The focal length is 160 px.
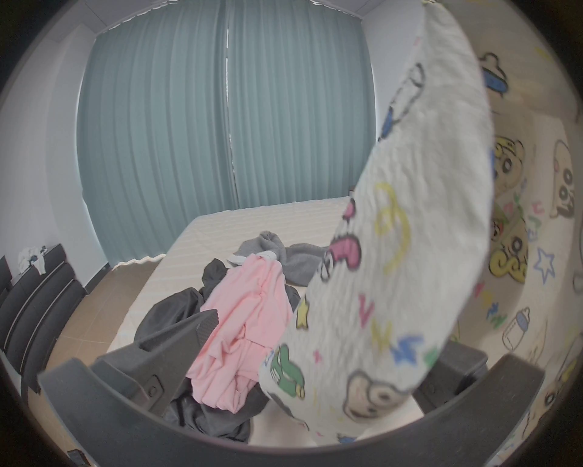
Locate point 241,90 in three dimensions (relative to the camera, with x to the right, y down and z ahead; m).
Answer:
(-0.428, -1.242, 1.048)

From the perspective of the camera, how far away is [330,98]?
4.260ft

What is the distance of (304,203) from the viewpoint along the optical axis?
4.066ft

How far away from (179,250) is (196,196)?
846 millimetres

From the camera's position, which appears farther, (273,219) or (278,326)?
(273,219)

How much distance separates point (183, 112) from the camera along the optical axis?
3.170ft

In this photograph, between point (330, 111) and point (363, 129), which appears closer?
point (330, 111)

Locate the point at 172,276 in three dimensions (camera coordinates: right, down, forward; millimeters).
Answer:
(-406, 151, 455)

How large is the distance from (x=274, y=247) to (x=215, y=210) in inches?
46.59

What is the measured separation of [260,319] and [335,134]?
1790 mm

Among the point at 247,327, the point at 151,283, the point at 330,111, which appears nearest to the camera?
the point at 247,327

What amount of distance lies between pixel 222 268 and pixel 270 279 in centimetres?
15.0

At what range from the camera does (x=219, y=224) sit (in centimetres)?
89.9

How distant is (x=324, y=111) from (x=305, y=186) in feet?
2.660

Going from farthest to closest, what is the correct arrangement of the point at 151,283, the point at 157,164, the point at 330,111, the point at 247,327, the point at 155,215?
the point at 330,111, the point at 155,215, the point at 157,164, the point at 151,283, the point at 247,327

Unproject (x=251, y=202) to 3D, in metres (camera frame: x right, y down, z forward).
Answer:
(-0.369, -0.293, 1.464)

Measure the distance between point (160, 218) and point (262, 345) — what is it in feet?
5.349

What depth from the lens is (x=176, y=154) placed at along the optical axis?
42.97 inches

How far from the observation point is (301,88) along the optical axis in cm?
118.2

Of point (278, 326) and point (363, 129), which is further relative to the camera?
point (363, 129)

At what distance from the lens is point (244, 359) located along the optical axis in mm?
173

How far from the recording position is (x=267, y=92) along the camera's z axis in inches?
44.12

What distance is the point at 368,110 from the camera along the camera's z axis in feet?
4.809
